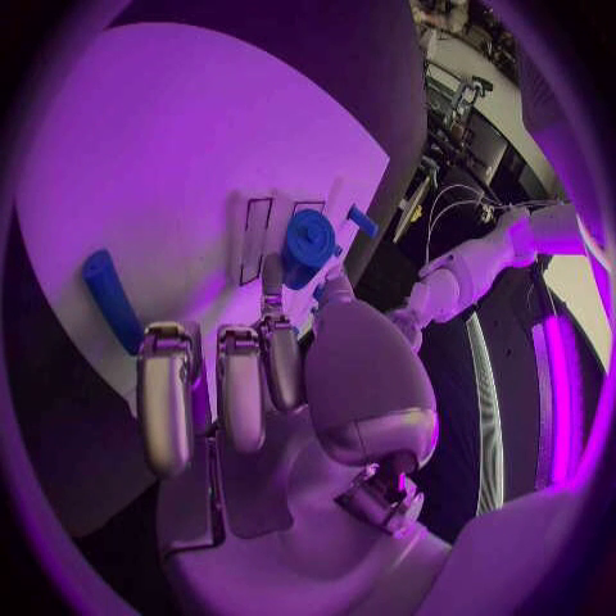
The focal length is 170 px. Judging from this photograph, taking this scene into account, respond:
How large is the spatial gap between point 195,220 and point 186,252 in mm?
17

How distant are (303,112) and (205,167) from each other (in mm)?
71

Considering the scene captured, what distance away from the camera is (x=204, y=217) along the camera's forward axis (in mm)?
84

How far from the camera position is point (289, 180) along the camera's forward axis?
117mm

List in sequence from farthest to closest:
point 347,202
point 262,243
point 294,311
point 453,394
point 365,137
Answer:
point 453,394
point 294,311
point 347,202
point 365,137
point 262,243

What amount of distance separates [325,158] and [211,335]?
0.16 meters

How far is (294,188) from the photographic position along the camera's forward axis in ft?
0.41

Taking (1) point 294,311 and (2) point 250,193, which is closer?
(2) point 250,193

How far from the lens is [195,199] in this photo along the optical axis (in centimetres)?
7.4

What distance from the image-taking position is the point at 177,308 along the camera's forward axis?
99 millimetres

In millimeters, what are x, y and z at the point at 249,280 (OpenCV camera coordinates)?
(-43, -16, 131)

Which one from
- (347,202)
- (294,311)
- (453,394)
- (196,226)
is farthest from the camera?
(453,394)

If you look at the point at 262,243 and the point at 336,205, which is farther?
the point at 336,205

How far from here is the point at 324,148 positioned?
0.12 m

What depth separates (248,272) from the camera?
0.408 feet

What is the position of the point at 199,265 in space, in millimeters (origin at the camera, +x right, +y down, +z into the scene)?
(-68, -21, 98)

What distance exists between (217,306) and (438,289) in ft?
1.29

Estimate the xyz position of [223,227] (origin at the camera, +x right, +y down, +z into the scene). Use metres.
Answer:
(-0.051, -0.040, 0.098)

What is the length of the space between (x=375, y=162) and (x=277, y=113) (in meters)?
0.19

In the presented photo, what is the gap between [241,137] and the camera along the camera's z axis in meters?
0.07

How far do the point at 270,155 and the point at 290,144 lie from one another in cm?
1.8

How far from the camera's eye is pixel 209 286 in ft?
0.38

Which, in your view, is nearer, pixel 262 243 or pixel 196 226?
pixel 196 226
